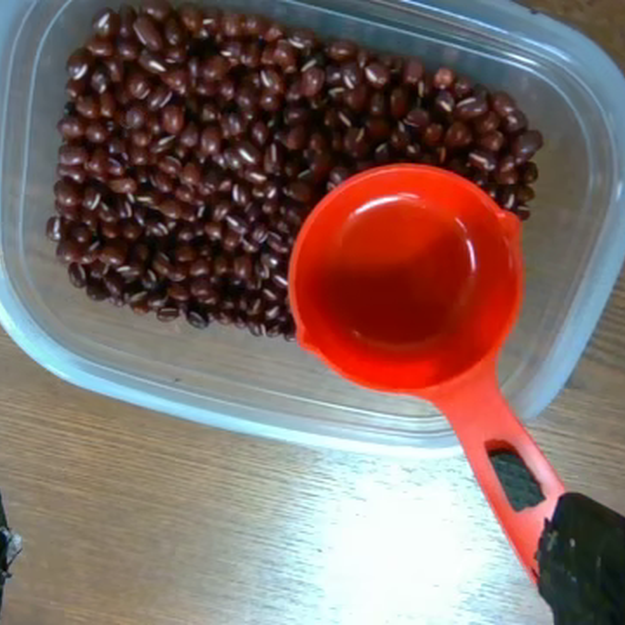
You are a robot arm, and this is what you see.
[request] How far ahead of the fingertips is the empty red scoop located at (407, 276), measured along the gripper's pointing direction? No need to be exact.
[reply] 8 cm
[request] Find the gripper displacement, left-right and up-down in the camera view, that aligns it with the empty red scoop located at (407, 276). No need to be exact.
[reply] Right 3 cm, up 1 cm
